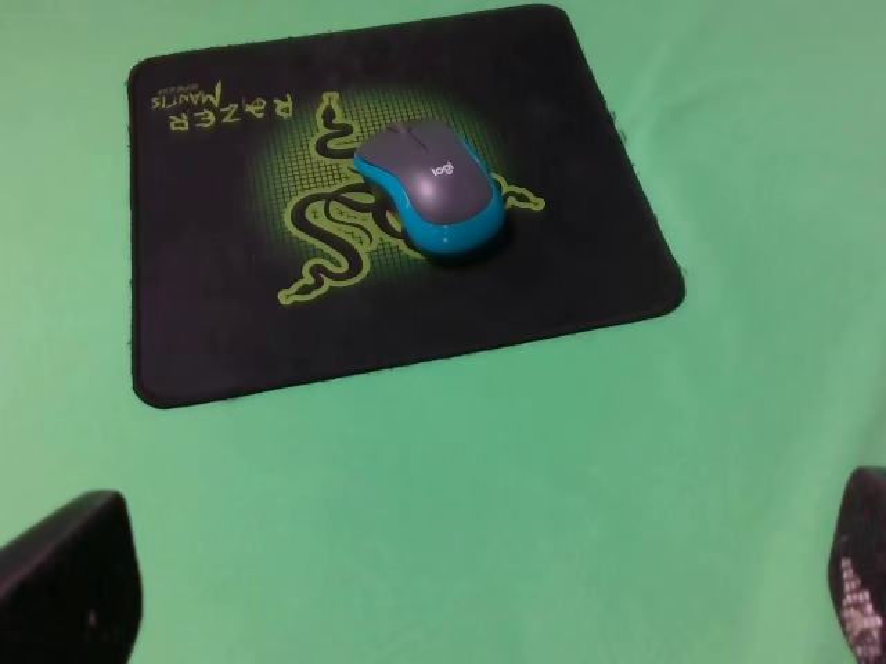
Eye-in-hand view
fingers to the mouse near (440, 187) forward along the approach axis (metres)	0.310
